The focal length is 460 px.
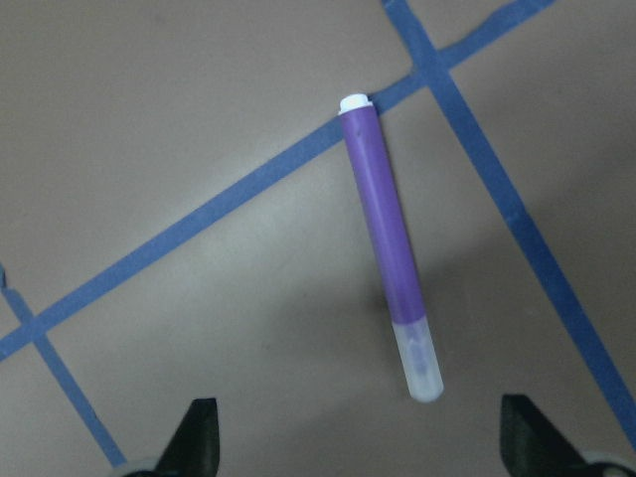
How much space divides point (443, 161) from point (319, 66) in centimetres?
6.2

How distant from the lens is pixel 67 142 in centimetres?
21.0

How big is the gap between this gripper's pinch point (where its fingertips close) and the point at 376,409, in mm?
44

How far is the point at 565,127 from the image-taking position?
0.171m

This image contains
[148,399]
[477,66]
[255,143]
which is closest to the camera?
[477,66]

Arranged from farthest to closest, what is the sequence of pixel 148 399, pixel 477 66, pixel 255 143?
pixel 148 399, pixel 255 143, pixel 477 66

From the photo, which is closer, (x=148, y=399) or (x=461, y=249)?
(x=461, y=249)

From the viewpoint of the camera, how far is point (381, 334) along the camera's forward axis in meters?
0.196

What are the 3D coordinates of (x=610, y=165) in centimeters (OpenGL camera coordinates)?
(10.7, 2.7, -17.0)

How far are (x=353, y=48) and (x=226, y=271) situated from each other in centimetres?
10.8

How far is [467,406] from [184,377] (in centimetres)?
12.7

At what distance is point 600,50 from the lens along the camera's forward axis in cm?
16.5

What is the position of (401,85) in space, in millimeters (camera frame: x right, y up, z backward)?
(31, 59, -180)

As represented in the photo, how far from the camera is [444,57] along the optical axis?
0.576 ft

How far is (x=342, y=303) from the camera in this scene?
196 millimetres

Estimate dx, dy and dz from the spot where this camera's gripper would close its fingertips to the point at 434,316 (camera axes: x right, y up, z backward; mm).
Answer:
(35, 26, -31)

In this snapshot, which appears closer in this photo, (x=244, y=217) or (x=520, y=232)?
(x=520, y=232)

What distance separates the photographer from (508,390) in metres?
0.190

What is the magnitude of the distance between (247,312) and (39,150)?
0.124 meters

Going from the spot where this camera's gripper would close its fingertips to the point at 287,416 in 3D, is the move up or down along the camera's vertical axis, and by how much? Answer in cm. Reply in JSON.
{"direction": "down", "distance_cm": 2.2}

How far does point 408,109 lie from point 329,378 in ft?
0.385

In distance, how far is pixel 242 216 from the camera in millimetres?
201

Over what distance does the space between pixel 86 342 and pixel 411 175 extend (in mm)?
171

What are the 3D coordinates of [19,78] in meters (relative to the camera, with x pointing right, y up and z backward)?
(-0.140, 0.074, -0.211)

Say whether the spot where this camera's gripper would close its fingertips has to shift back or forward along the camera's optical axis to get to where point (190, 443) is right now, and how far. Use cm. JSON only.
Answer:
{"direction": "back", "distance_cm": 4.3}

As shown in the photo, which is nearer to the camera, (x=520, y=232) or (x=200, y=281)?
(x=520, y=232)

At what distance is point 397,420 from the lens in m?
0.199
